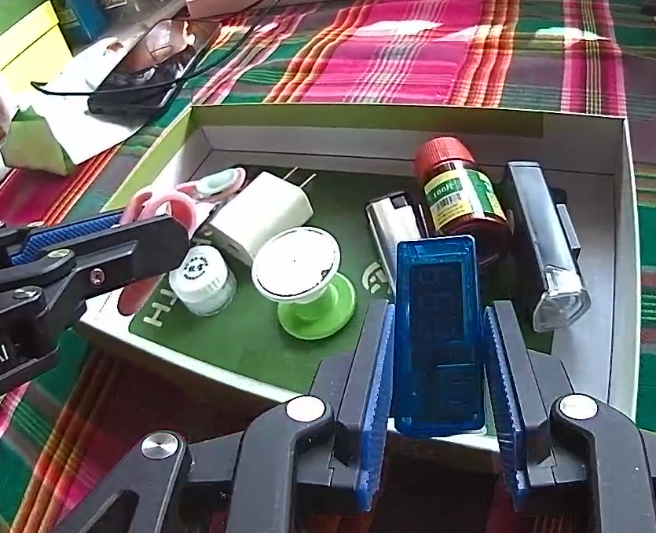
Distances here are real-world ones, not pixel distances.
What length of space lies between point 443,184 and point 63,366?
0.21 metres

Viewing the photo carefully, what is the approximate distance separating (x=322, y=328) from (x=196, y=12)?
0.45 metres

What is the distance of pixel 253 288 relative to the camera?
0.22 metres

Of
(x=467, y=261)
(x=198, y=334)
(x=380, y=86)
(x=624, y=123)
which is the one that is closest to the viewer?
(x=467, y=261)

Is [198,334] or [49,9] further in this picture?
[49,9]

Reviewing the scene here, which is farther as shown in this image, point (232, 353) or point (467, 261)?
point (232, 353)

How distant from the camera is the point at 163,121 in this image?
0.35m

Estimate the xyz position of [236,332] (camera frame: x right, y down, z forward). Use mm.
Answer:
(-40, 29, 206)

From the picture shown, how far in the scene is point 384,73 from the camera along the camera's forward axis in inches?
11.91

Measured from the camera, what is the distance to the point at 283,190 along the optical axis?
223mm

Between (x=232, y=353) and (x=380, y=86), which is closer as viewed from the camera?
(x=232, y=353)

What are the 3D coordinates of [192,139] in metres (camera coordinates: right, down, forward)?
(-0.085, -0.073, 0.279)

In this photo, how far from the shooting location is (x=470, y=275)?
0.12 meters

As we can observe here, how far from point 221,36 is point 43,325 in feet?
1.33

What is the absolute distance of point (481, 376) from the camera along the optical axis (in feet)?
0.37

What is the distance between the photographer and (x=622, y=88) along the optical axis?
0.23 metres

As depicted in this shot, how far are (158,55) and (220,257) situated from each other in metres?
0.28

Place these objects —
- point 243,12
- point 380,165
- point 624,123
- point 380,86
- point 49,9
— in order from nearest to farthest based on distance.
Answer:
point 624,123 < point 380,165 < point 380,86 < point 243,12 < point 49,9

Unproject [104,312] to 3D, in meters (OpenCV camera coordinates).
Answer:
(-0.118, 0.027, 0.234)

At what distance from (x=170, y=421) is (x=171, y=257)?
75 millimetres

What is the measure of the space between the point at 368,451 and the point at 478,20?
1.129 feet

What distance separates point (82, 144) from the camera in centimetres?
31.7

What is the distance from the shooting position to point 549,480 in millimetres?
65
